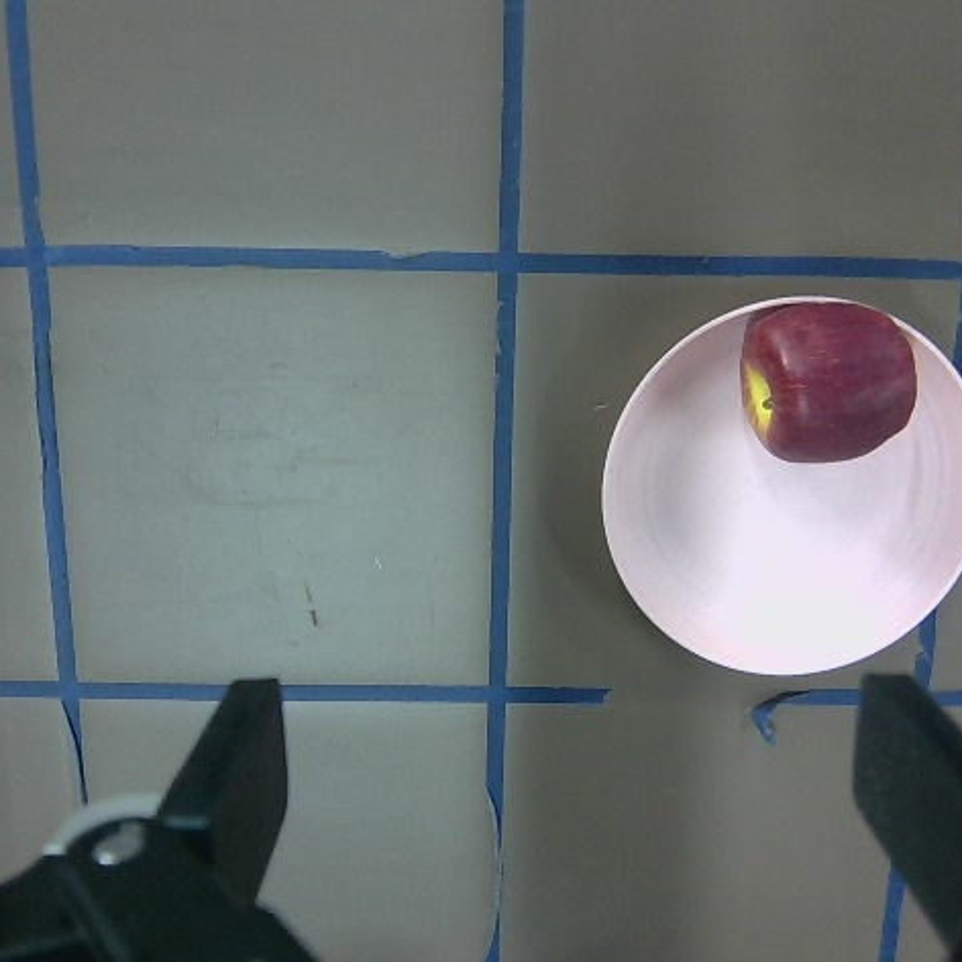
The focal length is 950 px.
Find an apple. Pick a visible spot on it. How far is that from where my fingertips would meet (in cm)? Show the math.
Where the fingertips would meet: at (568, 701), depth ≈ 15.9 cm
Apple: at (830, 376), depth ≈ 41.9 cm
Ahead = object depth − fingertip depth = 41.9 − 15.9 = 26.0 cm
Right of the fingertips ≈ 13.4 cm
Down from the fingertips ≈ -8.0 cm
Total distance = √(ahead² + right² + down²) = √(26.0² + 13.4² + (-8.0)²) = 30.3 cm
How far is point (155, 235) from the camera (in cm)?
47.7
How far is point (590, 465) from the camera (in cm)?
50.6
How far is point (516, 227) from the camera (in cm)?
47.9
